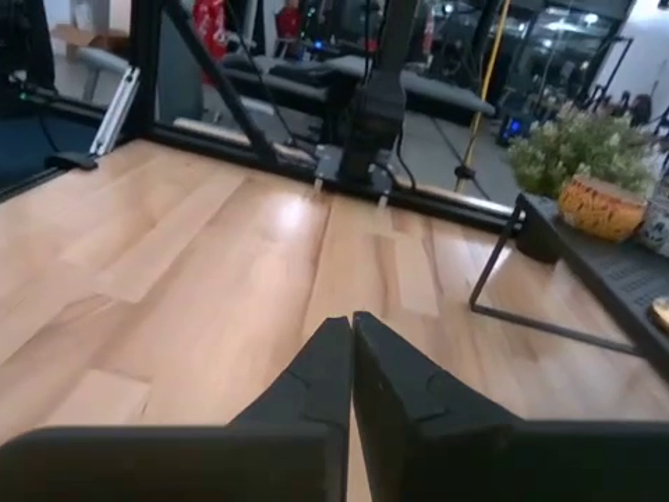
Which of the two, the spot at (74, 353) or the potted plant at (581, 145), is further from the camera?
The potted plant at (581, 145).

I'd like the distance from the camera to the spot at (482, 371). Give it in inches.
16.3 in.

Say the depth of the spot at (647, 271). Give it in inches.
13.4 in.

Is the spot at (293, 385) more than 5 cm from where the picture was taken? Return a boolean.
True

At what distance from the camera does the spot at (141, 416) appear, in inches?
10.8 in.

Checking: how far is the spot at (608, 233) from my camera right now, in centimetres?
37.5 cm.

